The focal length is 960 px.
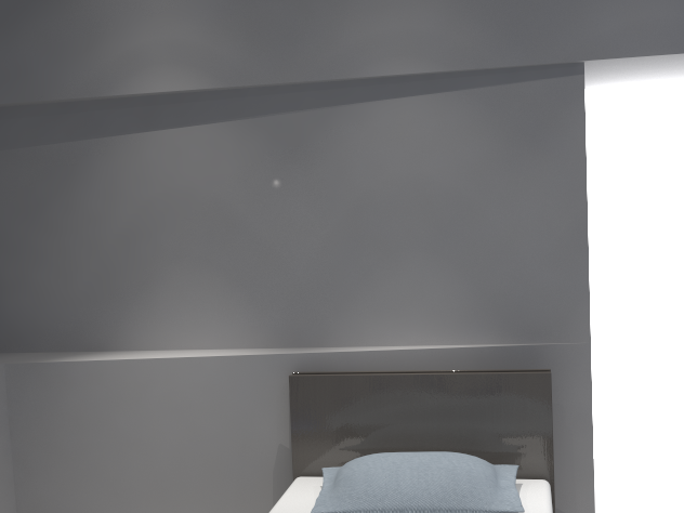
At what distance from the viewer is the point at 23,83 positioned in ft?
13.4

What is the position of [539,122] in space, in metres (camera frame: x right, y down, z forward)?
(0.78, -0.52, 3.81)

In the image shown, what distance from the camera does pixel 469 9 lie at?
3.79 m

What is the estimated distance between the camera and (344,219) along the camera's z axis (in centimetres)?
399

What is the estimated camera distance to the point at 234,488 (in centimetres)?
398

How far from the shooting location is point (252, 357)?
3938 mm

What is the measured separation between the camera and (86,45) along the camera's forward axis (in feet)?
13.3

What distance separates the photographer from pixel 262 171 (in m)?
4.04

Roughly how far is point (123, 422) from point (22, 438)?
17.8 inches

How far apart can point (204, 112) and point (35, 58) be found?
75cm

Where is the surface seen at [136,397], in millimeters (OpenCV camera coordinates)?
(-859, 591, 3983)

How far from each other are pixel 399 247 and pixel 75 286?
146cm

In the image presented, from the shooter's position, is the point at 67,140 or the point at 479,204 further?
the point at 67,140

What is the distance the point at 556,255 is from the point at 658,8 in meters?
1.01

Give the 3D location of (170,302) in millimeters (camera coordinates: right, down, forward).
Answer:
(-746, 200, 4152)

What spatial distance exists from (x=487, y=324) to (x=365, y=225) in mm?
641

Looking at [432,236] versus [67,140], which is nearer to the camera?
[432,236]

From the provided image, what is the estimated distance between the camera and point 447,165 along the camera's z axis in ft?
12.8

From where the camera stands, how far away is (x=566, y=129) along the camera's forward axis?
12.5ft

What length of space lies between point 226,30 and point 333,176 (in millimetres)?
737

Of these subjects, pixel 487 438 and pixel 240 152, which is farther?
pixel 240 152
